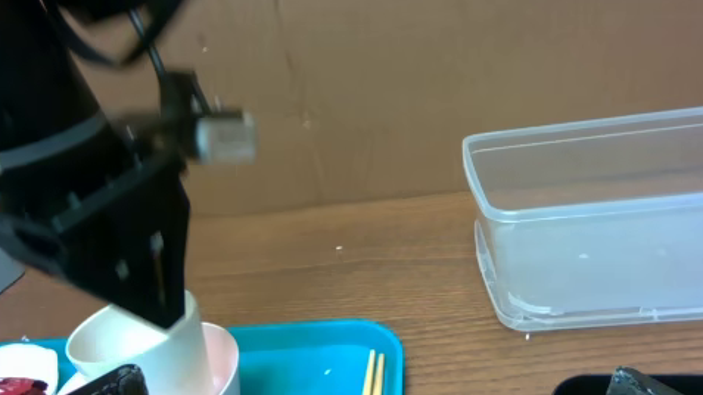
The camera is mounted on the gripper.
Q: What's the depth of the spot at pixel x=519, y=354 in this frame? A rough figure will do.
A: 341 mm from the camera.
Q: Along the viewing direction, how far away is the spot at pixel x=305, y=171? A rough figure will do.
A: The depth is 641 mm.
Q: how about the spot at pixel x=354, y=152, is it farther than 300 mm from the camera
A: Yes.
